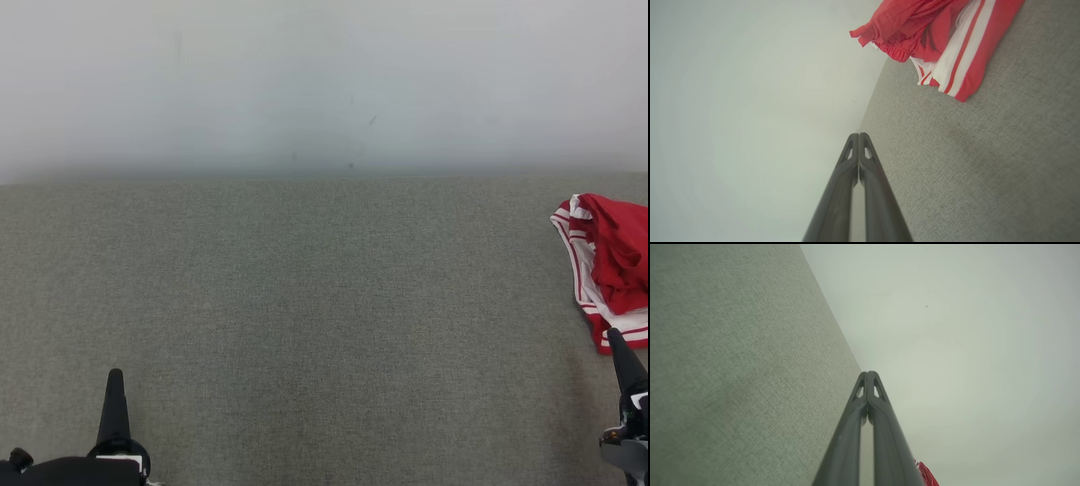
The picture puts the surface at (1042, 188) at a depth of 9.9 cm.
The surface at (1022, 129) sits 11.5 cm from the camera.
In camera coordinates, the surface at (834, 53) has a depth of 49.1 cm.
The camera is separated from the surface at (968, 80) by 14.5 cm.
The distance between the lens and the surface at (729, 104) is 52.0 cm.
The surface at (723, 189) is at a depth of 68.4 cm.
